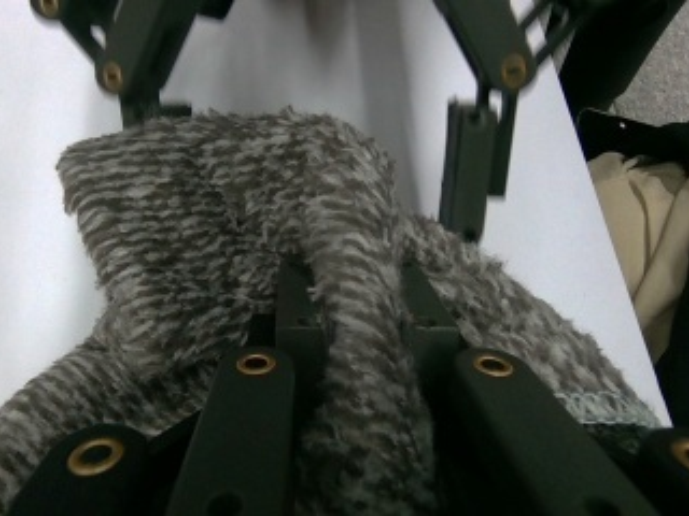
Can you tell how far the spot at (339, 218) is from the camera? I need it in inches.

roughly 3.0in

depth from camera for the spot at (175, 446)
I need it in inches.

roughly 2.5in

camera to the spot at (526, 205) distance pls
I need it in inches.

roughly 6.5in

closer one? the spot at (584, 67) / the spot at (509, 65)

the spot at (509, 65)

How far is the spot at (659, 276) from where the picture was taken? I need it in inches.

roughly 10.3in

